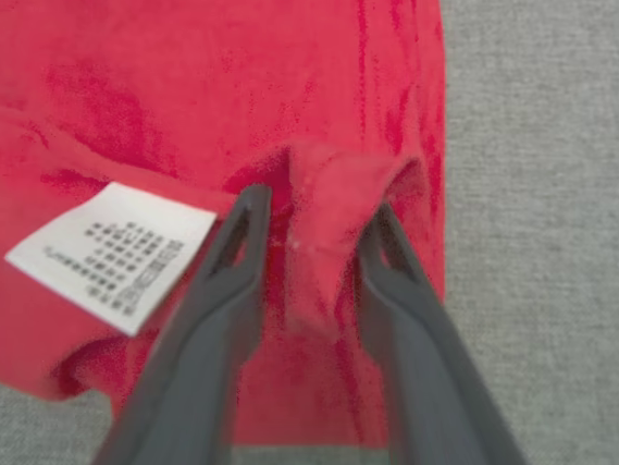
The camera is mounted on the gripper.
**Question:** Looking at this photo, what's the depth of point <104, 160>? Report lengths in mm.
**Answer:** 129 millimetres.

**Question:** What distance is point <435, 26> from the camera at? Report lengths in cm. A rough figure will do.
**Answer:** 15 centimetres.

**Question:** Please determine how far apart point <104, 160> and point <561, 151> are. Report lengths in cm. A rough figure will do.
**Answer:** 12 centimetres.

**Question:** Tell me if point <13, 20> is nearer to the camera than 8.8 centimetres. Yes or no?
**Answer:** No.

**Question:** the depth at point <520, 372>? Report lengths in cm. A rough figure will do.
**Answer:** 13 centimetres.

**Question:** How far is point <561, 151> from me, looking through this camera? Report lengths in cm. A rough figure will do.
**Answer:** 14 centimetres.

